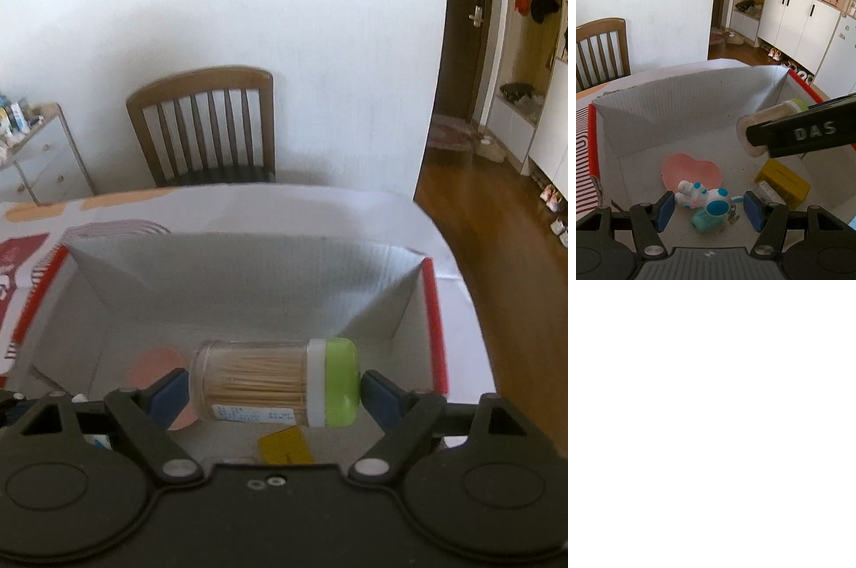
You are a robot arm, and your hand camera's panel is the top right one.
Q1. Which has the lower depth value, the jar located at (770,113) or the white cardboard box located at (686,108)?
Options: the white cardboard box | the jar
A1. the jar

Q2. Give the 3D distance separating the yellow packet located at (784,183) and the teal charm located at (706,221).
Options: 10.5cm | 28.7cm | 17.3cm | 47.4cm
A2. 10.5cm

Q3. Which one's further back, the point at (816,194) or the point at (701,60)?
Options: the point at (701,60) | the point at (816,194)
A3. the point at (701,60)

Q4. Find the real distance, not the image one, between the jar located at (770,113) and the point at (577,193).
Options: 11.8cm | 8.0cm | 17.6cm | 26.1cm
A4. 26.1cm

